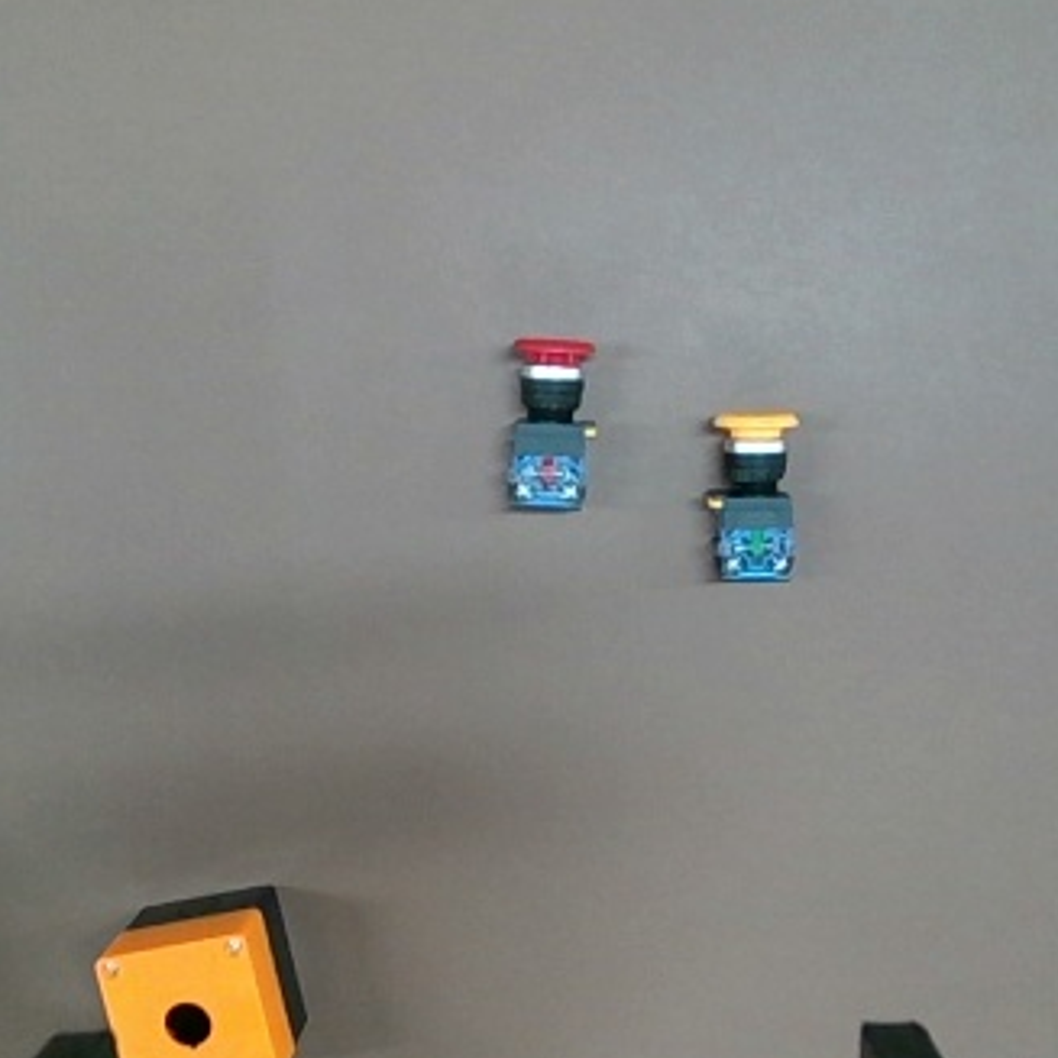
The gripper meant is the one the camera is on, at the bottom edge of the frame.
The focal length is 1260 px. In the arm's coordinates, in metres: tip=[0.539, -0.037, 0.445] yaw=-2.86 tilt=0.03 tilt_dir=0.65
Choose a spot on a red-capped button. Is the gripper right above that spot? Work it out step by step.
Red-capped button: at (551, 425)
Spot straight below the gripper: (569, 599)
Offset right in the picture ≈ -0.006 m
Offset up in the picture ≈ 0.083 m
Picture right, in the arm's axes = (cos(yaw), sin(yaw)) = (cos(-2.86), sin(-2.86)) = (-0.961, -0.278)
Picture up, in the arm's axes = (-sin(yaw), cos(yaw)) = (0.278, -0.961)
Move = offset right * picture right + offset up * picture up = -0.006 * (-0.961, -0.278) + 0.083 * (0.278, -0.961) = (0.029, -0.078) m
Goal = tip + move = (0.539, -0.037) + (0.029, -0.078) = (0.568, -0.115) m
Distance to move = sqrt(0.029^2 + (-0.078)^2) = 0.083 m
Lined up (within 0.02 m)? 0.083 >= 0.02, so no
